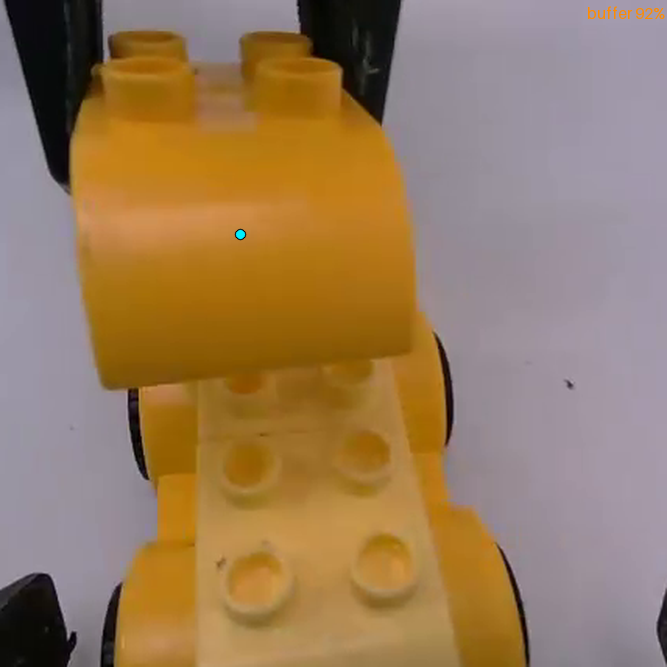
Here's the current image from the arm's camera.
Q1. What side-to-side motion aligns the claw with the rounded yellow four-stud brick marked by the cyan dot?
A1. Left 1.2cm.

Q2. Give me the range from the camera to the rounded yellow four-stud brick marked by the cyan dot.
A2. 5.8cm.

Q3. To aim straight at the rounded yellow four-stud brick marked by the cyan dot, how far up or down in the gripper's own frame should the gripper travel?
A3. Up 6.0cm.

